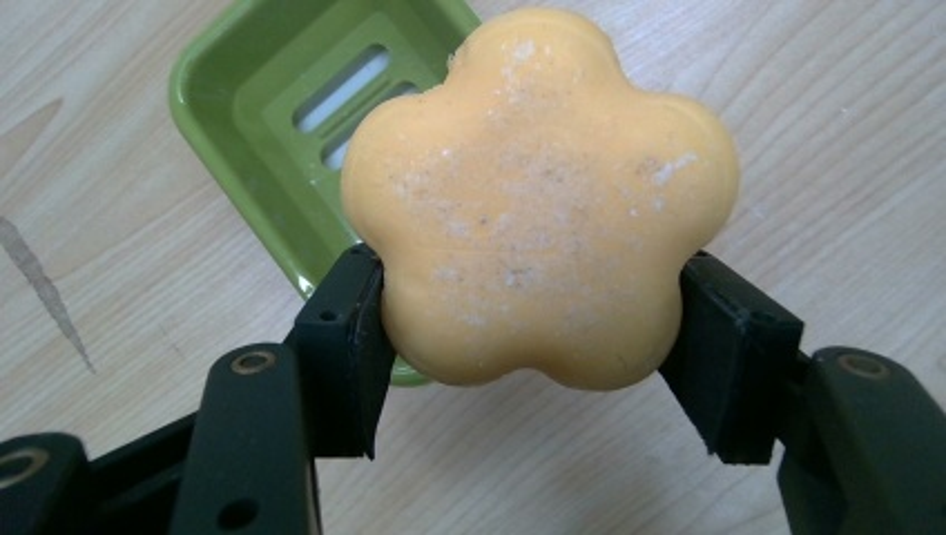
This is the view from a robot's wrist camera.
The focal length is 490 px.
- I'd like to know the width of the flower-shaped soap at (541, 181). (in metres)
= 0.061
